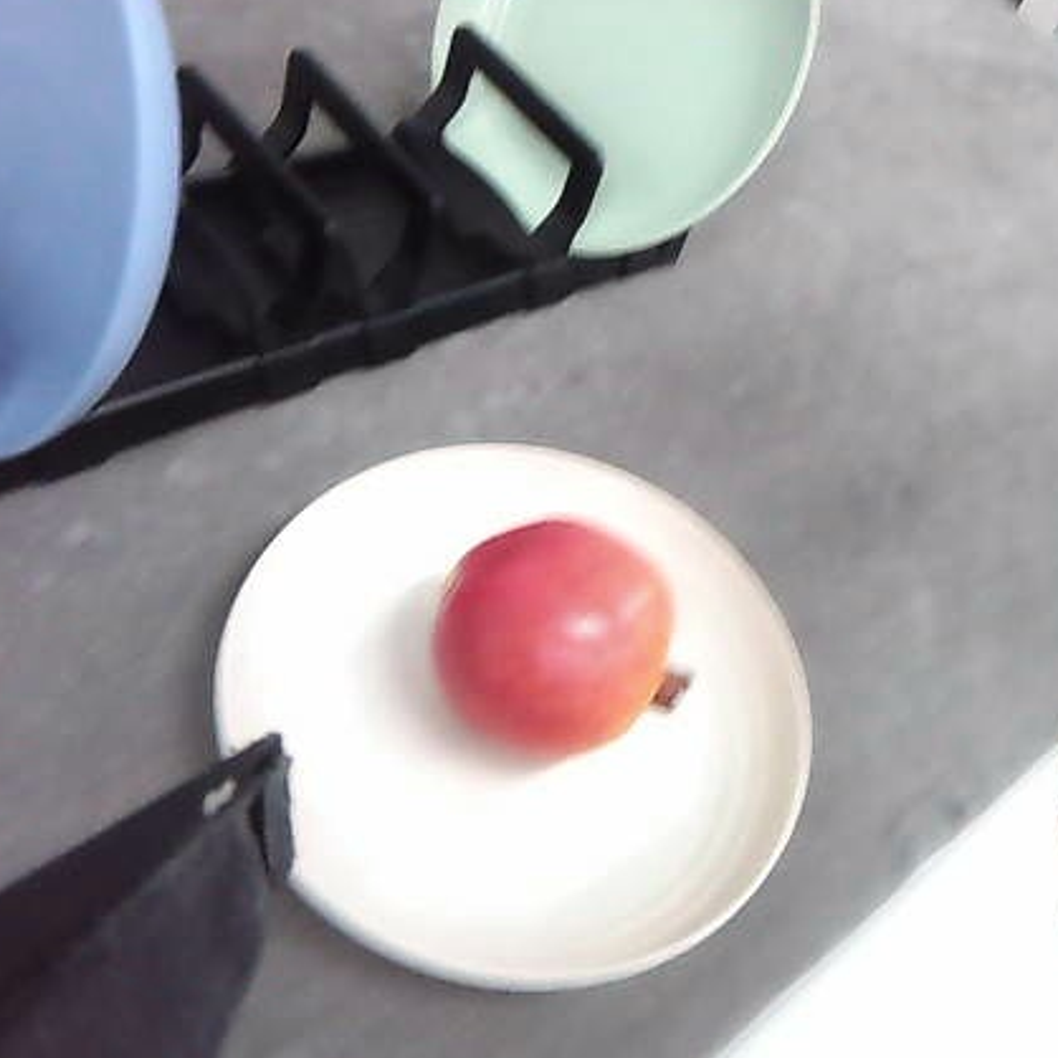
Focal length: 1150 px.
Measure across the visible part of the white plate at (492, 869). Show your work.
True size ≈ 20.5 cm
Opposite edges: (386, 463), (651, 964)
Size in the image = sqrt((651 - 386)^2 + (964 - 463)^2) = 567 px
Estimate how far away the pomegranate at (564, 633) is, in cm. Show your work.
True size ≈ 8.3 cm
Opposite edges: (442, 675), (672, 598)
Size in the image = sqrt((672 - 442)^2 + (675 - 598)^2) = 243 px
Distance from the camera = focal length * true size / size in the image = 1150 * 8.3 / 243 = 39.3 cm
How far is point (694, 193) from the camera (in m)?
0.534
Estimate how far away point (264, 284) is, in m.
0.475
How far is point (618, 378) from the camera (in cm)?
54.6
